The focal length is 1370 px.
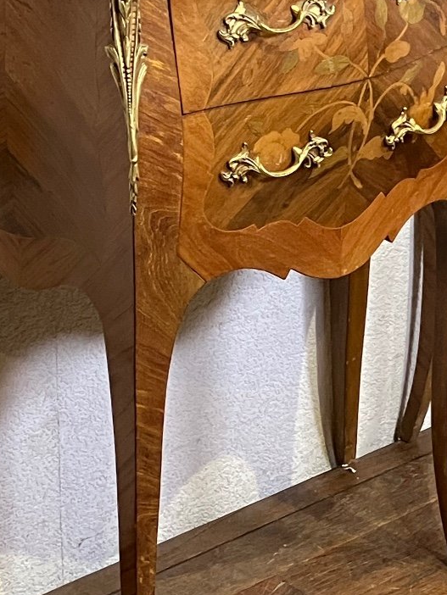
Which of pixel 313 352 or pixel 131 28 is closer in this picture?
pixel 131 28

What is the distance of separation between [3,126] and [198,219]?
0.21 m

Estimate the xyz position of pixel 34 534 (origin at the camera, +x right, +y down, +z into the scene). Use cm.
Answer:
(-22, 28, 160)

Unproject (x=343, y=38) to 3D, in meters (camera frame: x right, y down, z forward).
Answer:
(0.10, -0.22, 1.18)

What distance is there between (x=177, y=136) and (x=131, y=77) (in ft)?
0.21

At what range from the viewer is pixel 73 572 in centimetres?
165

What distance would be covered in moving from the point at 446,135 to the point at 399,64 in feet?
0.37

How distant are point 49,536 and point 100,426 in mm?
144

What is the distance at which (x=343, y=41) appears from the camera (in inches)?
46.6

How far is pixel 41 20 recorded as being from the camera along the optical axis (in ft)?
3.80

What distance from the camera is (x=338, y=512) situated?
178 centimetres

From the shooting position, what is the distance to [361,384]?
1.87 m

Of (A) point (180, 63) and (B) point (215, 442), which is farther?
(B) point (215, 442)

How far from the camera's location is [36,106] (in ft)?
3.89

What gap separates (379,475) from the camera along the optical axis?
1.86 m

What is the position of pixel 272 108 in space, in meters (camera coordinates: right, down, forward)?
(0.04, -0.16, 1.16)

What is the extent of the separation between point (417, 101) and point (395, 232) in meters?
0.14

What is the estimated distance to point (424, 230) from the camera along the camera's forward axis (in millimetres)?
1755

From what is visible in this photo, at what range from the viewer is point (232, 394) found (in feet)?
5.66

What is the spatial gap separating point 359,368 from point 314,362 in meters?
0.06

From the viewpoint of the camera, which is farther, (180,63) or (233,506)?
(233,506)
